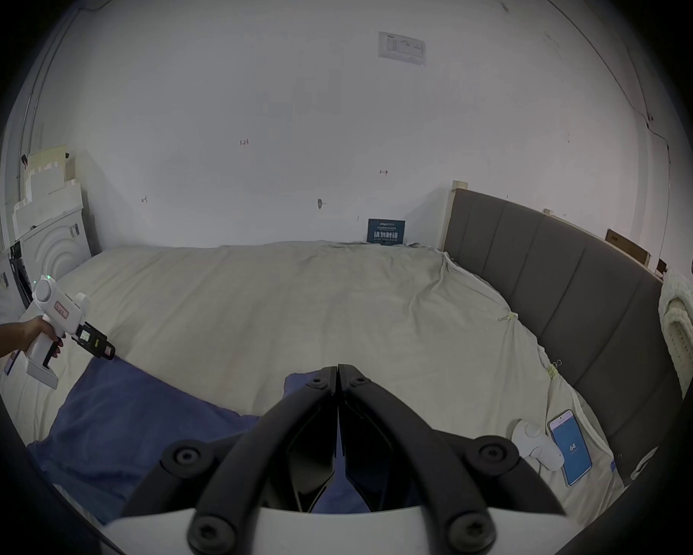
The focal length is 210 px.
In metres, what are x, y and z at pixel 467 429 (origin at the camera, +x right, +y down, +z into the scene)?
(0.191, 0.239, 0.247)

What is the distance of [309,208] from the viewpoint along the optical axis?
90.7 centimetres

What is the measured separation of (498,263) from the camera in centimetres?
56.1

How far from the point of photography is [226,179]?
80.1cm

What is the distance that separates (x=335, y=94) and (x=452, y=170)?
2.078 ft

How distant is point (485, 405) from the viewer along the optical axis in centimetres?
27.7

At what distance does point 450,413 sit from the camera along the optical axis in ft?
0.91

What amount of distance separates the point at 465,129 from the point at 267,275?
1.08 meters

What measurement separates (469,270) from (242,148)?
1.05m

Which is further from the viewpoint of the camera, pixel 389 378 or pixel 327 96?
pixel 327 96

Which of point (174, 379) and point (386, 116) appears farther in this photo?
point (386, 116)

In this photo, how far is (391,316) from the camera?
0.50m

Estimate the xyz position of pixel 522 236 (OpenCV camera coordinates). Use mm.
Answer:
(488, -110, 459)

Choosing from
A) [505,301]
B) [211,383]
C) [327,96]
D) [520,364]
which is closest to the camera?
[211,383]

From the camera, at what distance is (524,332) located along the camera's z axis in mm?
386

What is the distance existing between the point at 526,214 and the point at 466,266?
1.075ft

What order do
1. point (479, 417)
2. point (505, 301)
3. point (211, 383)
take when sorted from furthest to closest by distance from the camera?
point (505, 301) > point (211, 383) > point (479, 417)

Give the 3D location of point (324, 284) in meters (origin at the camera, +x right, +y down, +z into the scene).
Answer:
(-0.062, 0.020, 0.609)

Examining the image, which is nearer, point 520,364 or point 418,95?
point 520,364

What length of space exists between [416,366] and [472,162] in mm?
1000

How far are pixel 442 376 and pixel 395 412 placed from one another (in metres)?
0.35

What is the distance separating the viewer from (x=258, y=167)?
31.42 inches

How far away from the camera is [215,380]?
30.4cm
